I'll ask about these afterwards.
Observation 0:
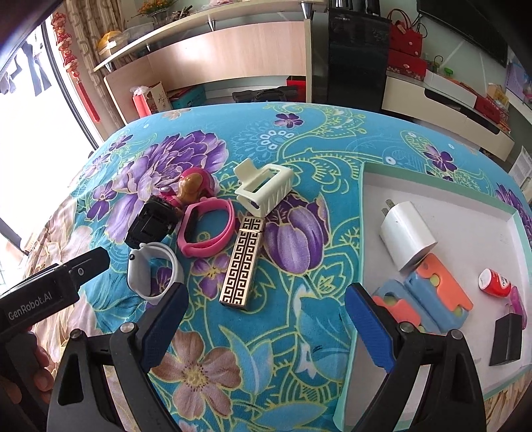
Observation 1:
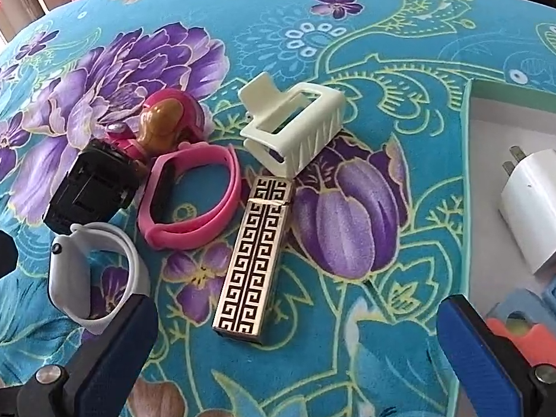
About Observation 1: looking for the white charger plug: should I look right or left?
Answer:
right
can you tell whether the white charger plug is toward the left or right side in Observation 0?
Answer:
right
